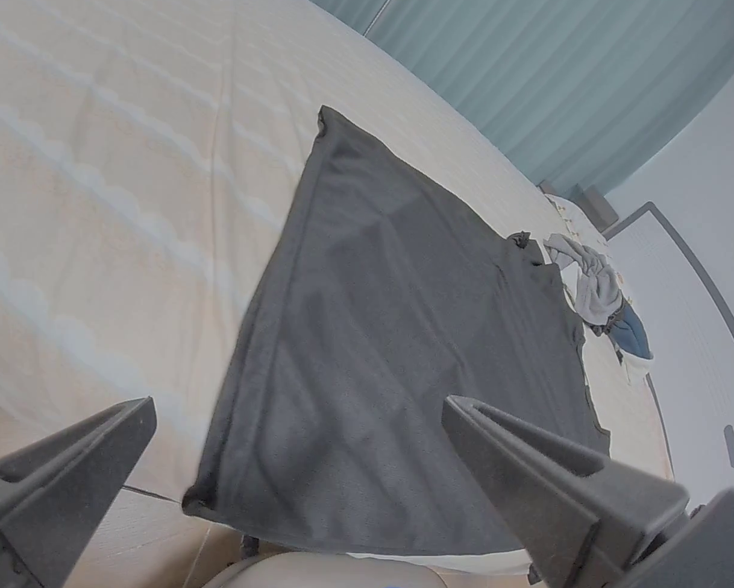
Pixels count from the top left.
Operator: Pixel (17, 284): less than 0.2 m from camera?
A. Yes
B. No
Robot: A. Yes
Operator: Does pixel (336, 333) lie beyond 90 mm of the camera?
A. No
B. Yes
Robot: B. Yes
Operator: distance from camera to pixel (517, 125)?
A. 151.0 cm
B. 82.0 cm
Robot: A. 151.0 cm
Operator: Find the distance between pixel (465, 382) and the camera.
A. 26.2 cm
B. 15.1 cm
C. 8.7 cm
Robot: A. 26.2 cm
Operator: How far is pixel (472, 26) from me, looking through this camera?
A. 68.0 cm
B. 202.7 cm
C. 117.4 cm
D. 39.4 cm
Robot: C. 117.4 cm
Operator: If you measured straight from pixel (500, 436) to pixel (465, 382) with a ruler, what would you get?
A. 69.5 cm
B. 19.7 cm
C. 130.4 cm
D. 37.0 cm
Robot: B. 19.7 cm
